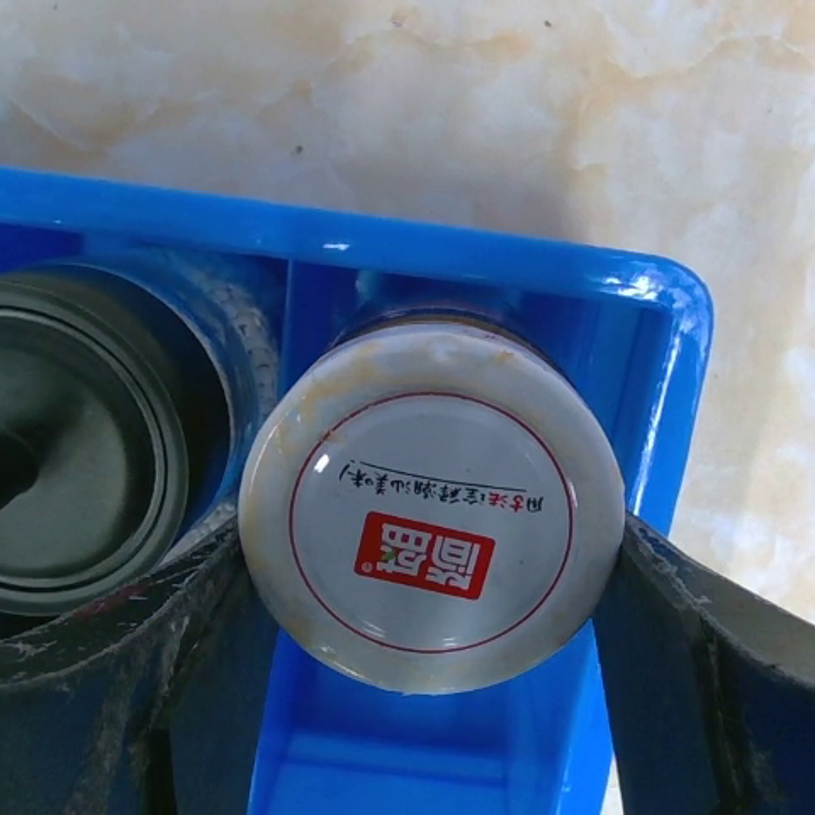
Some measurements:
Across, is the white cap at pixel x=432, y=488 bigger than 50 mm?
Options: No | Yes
Yes
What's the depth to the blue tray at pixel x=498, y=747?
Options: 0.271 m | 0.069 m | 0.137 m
0.271 m
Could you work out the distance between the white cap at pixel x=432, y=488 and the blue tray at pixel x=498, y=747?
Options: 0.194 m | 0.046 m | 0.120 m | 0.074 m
0.194 m
